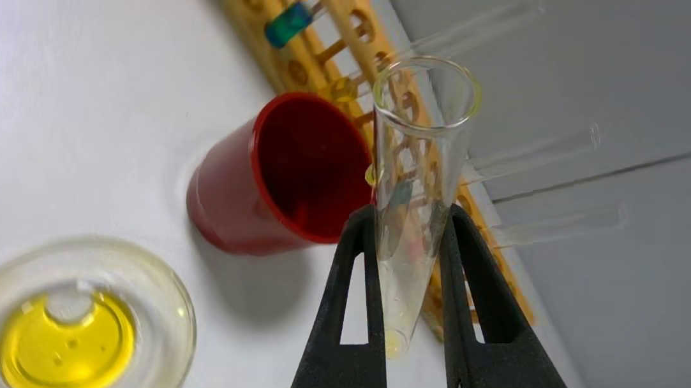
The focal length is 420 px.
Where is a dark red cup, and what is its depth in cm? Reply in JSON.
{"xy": [257, 176], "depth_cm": 19.0}
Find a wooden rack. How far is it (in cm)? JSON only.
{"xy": [300, 69], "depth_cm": 32.2}
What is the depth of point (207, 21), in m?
0.286
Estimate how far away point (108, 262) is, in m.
0.216
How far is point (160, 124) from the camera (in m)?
0.250
